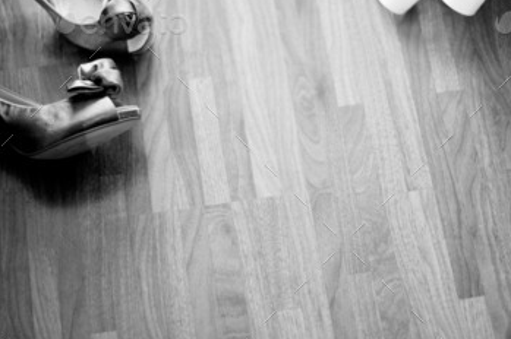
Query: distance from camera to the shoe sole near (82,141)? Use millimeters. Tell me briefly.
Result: 934 millimetres from the camera.
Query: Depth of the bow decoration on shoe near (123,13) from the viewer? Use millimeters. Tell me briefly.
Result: The bow decoration on shoe near (123,13) sits about 957 millimetres away.
